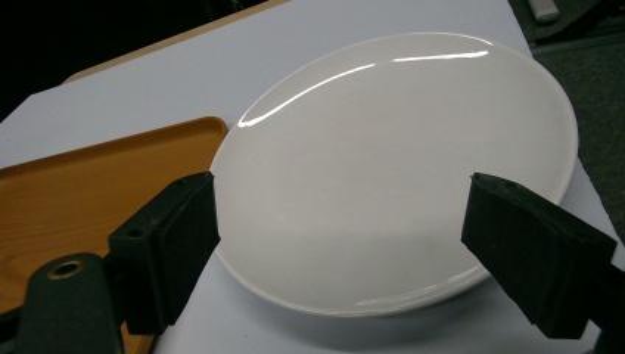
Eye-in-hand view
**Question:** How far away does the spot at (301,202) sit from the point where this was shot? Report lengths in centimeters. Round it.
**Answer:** Approximately 19 centimeters

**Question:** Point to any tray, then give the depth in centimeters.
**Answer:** (95,192), 29 centimeters

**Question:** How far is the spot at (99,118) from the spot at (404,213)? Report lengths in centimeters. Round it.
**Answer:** Approximately 41 centimeters

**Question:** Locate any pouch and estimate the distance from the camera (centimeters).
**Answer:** No pouch visible

